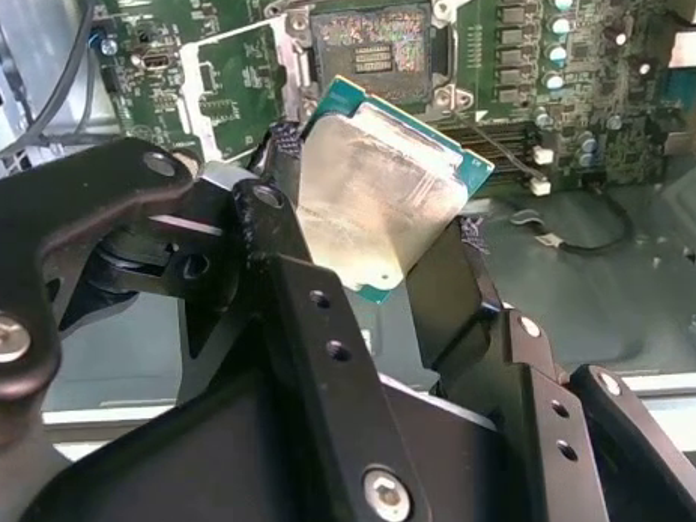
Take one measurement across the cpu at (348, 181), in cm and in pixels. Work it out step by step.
Physical span ≈ 4.1 cm
Endpoints: (299, 152), (437, 235)
Apparent span = √((437 - 299)² + (235 - 152)²) = 161 px
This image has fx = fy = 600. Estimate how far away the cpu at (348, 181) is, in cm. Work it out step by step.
Distance from the camera = focal length × physical span / apparent span = 600 × 4.1 / 161 = 15.3 cm
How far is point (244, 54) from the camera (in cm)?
30.7
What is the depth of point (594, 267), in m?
0.299
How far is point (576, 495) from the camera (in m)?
0.076
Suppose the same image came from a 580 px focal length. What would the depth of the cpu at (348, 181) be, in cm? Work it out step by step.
Distance from the camera = focal length × physical span / apparent span = 580 × 4.1 / 161 = 14.8 cm
